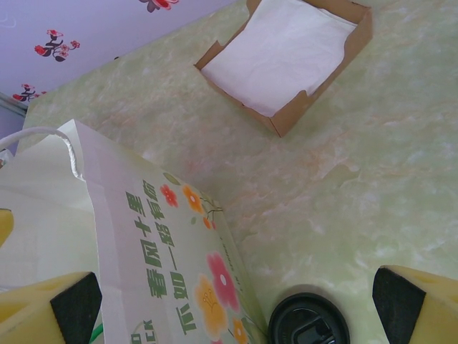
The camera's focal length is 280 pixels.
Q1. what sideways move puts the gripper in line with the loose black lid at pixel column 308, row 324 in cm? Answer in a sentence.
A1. The lateral shift required before the jaws line up with the loose black lid at pixel column 308, row 324 is 8.4 cm right.

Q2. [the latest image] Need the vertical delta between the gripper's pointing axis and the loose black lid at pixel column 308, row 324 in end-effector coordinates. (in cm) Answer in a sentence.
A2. In the gripper's own frame, the loose black lid at pixel column 308, row 324's up/down displacement from the approach line is 21.1 cm down.

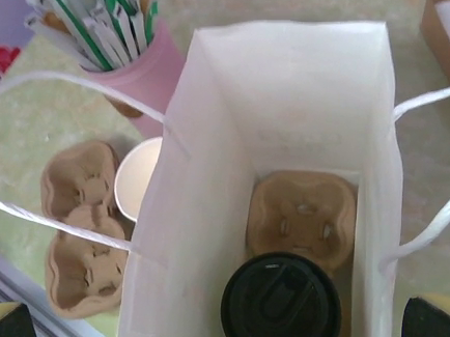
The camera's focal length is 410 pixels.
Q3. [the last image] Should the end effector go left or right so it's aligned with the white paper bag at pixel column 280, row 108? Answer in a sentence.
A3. The white paper bag at pixel column 280, row 108 is positioned to the gripper's right.

